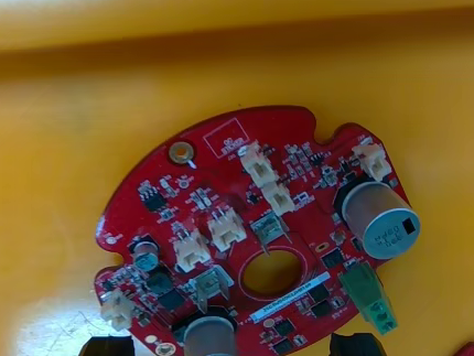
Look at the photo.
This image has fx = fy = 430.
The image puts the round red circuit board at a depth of 124 mm.
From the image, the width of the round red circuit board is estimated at 94 mm.
